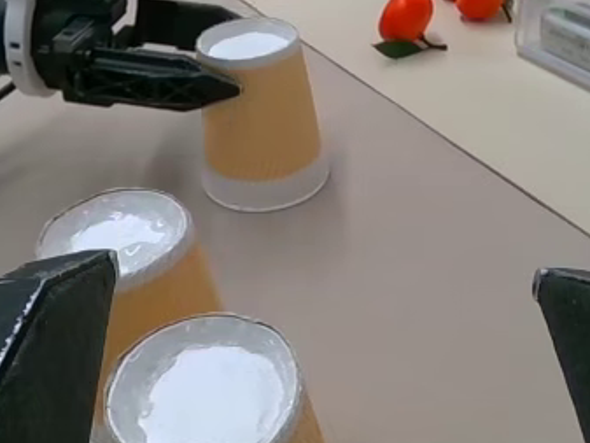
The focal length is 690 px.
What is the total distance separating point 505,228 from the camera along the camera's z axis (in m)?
0.367

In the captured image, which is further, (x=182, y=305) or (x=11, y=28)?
(x=11, y=28)

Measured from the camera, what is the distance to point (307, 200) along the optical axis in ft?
1.301

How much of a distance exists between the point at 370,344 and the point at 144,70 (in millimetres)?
170

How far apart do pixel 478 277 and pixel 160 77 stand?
0.599 feet

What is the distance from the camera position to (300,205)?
393 millimetres

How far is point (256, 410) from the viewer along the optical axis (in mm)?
173

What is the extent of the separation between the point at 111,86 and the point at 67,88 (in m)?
0.028

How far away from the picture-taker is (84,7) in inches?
14.12

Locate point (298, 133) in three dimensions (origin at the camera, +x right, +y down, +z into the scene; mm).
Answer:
(2, -46, 367)

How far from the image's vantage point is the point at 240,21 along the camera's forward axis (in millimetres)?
372

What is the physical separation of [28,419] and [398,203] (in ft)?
1.105

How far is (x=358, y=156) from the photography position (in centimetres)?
43.2

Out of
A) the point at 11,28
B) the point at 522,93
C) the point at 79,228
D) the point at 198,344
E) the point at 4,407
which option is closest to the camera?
the point at 4,407

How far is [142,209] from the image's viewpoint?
244 mm

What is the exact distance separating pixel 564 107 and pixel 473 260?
0.173 metres

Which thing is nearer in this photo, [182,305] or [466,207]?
[182,305]

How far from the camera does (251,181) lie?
36.3 centimetres

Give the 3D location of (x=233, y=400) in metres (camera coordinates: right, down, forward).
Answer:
(-0.016, 0.046, 0.176)

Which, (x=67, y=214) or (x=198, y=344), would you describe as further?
(x=67, y=214)

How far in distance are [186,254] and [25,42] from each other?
18.7cm

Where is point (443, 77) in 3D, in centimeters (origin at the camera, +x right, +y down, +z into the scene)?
(10.9, -10.5, 51.2)

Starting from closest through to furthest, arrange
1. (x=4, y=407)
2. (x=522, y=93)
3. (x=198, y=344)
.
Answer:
(x=4, y=407) → (x=198, y=344) → (x=522, y=93)
